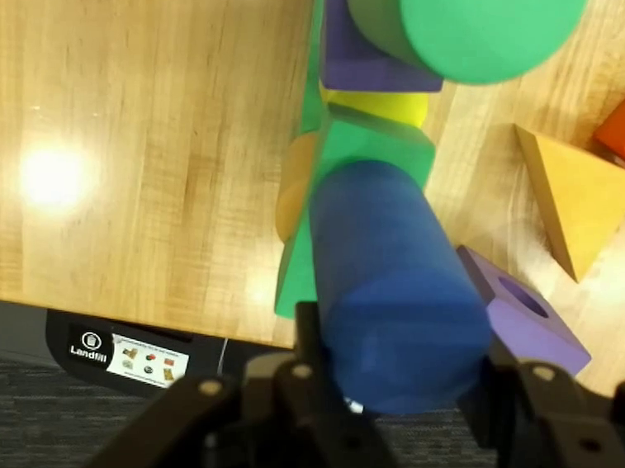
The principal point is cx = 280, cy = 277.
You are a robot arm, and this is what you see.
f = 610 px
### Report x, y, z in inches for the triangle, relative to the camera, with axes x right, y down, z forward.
(7.1, -1.9, 13.9)

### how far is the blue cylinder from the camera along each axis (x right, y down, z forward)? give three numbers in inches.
(1.1, 0.2, 5.4)

